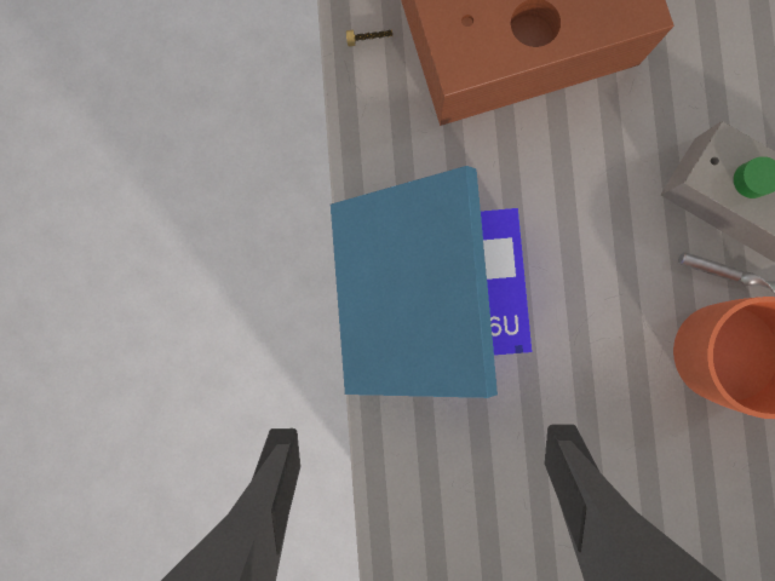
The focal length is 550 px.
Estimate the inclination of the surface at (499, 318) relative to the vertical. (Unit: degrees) ~90°
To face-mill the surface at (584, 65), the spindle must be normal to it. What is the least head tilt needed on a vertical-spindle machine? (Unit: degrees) ~90°
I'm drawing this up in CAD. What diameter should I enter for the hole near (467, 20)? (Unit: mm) ~8 millimetres
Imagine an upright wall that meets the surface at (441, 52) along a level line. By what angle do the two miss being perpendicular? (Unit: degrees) ~0°
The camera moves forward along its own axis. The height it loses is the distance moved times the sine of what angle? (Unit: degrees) ~86°
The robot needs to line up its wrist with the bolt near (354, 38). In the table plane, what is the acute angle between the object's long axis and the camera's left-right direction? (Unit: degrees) ~6°
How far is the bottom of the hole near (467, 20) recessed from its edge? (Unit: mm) ~4 millimetres
